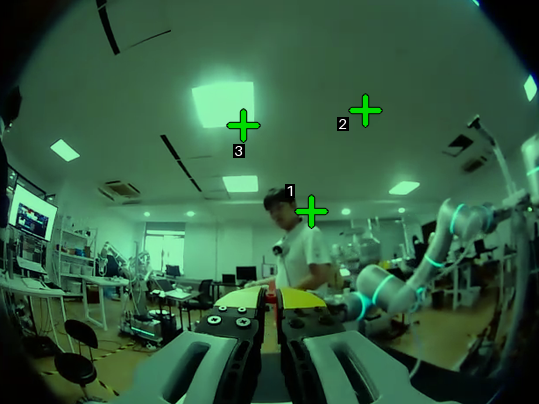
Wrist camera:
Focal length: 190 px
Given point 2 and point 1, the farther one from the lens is point 1.
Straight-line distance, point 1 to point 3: 3.3 metres.
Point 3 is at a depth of 2.0 metres.
